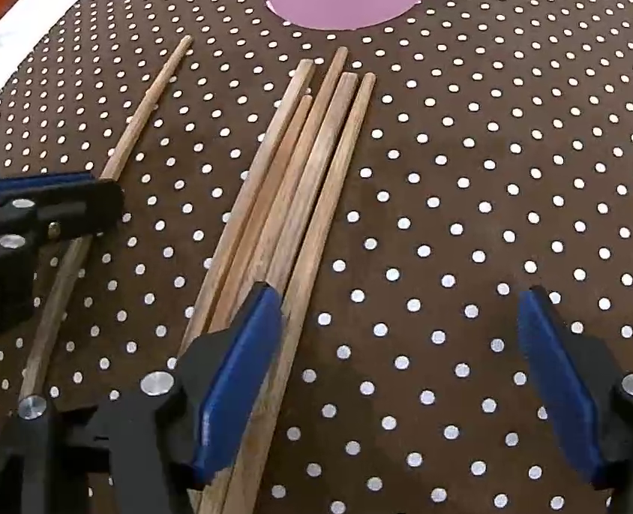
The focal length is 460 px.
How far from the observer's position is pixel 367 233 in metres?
0.17

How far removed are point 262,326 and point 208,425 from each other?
0.122 feet

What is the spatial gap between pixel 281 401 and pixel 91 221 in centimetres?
10.1

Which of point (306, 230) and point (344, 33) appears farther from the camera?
point (344, 33)

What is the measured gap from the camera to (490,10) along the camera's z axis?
8.66 inches

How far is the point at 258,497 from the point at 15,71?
0.32 meters

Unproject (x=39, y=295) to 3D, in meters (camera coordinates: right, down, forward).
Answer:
(-0.125, 0.022, 0.183)

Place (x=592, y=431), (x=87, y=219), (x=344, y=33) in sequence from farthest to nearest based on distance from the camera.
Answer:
(x=344, y=33) → (x=87, y=219) → (x=592, y=431)

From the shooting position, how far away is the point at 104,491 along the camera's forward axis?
5.66 inches

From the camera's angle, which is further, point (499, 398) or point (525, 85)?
point (525, 85)

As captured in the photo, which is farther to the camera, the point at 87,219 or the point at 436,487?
the point at 87,219

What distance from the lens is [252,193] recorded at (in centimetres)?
18.1

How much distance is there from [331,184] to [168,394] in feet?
0.38

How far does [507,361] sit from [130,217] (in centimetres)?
16.1

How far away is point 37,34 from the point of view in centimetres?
28.6

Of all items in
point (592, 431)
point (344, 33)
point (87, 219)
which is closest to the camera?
point (592, 431)

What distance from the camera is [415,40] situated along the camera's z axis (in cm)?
21.6

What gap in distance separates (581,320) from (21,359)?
0.734 feet

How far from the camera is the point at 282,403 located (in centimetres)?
15.1

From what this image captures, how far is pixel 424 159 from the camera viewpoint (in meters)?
0.18

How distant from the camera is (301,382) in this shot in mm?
154

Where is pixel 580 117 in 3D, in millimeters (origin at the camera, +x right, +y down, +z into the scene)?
(120, -61, 181)

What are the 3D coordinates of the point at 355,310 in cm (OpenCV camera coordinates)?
(1.3, 1.9, 16.1)
